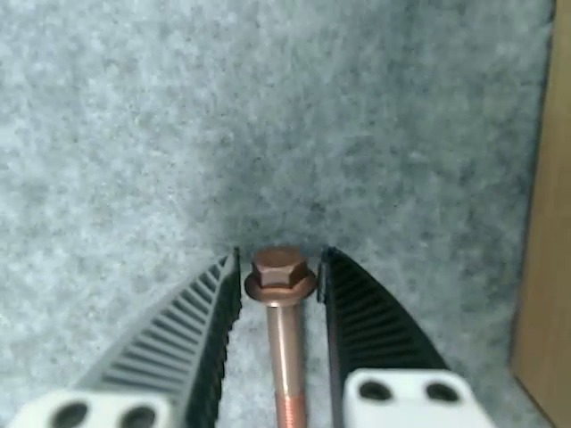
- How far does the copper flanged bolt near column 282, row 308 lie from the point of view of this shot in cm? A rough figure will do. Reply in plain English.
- About 12cm from the camera.
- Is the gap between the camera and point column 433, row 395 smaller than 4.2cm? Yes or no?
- no
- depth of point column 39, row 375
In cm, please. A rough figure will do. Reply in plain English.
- Point column 39, row 375 sits about 14cm away.
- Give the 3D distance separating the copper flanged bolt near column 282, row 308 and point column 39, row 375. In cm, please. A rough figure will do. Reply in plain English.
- 9cm
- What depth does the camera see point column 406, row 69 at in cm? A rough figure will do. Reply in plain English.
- Roughly 11cm.
